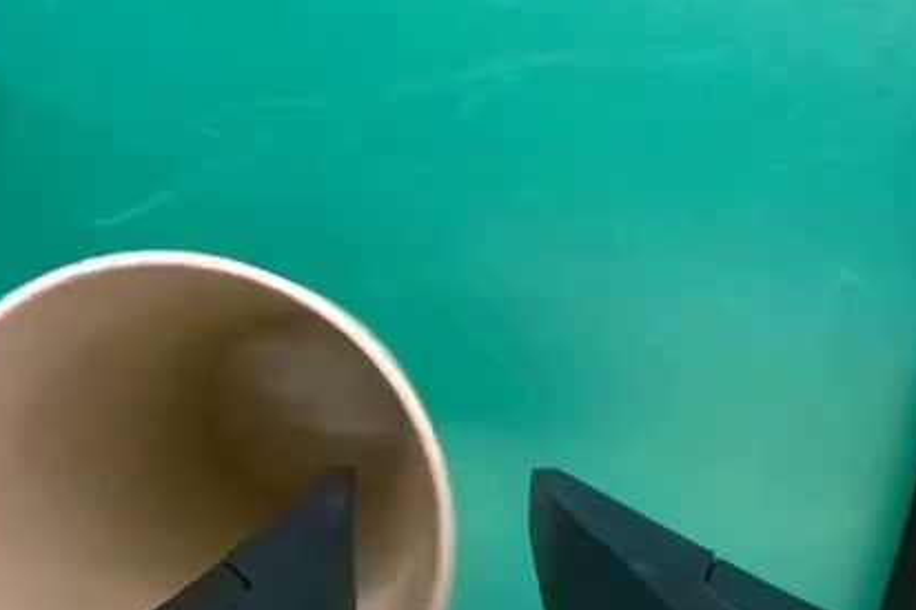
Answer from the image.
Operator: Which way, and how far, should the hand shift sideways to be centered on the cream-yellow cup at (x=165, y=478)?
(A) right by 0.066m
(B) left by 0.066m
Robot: B
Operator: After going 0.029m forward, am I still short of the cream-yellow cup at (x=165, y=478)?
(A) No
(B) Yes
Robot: B
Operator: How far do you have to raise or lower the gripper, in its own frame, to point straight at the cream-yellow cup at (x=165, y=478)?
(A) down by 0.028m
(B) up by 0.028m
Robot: A
